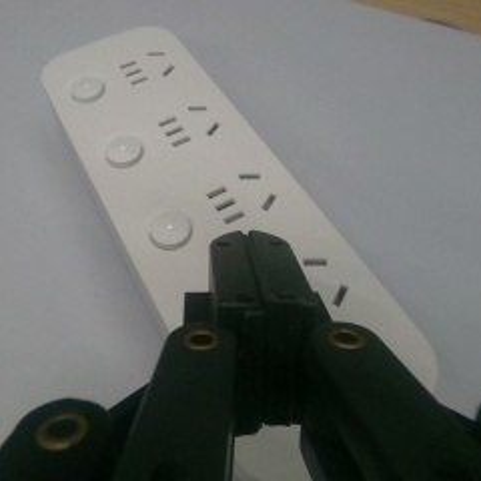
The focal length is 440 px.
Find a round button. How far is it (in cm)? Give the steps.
Position in the image: (171, 225)
Opposite edges: (151, 231), (191, 231)
Apparent size = 191 - 151 = 40 px
Physical size ~ 1.4 cm
Distance = focal length * physical size / apparent size = 440 * 1.4 / 40 = 15.4 cm
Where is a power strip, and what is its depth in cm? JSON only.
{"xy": [191, 181], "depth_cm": 16.7}
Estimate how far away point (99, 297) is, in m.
0.178
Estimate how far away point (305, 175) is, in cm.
20.7
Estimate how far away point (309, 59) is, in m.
0.247
